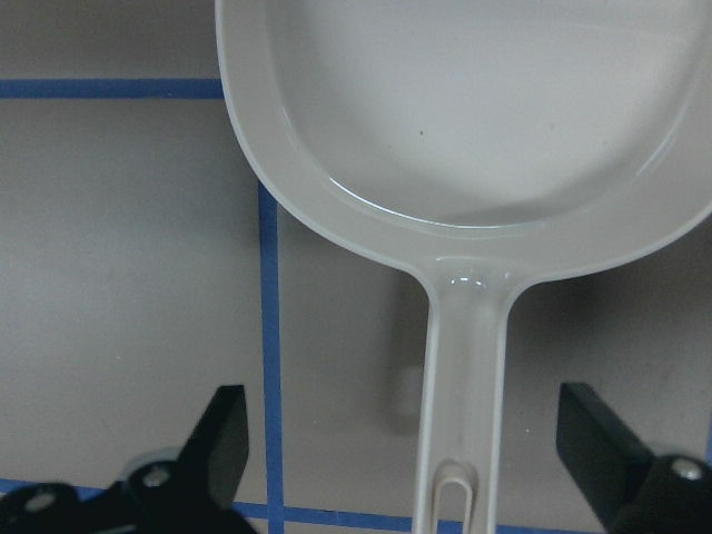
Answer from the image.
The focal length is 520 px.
**Question:** Looking at this photo, would you say the surface at (140,41) is nearer to the camera than the surface at (131,421)?
**Answer:** yep

**Question:** distance from camera to the surface at (532,359)?
**Answer:** 276 millimeters

**Question:** Quick one: depth of the surface at (29,152)?
**Answer:** 279 millimeters

**Question:** checking depth order, the surface at (571,97) or the surface at (587,392) nearer the camera?
**Answer:** the surface at (587,392)

**Question:** What's the spatial distance between the surface at (571,97) and the surface at (422,263)?
**Answer:** 108 millimeters

**Question:** For this image, determine the depth of the surface at (422,263).
**Answer:** 241 millimeters

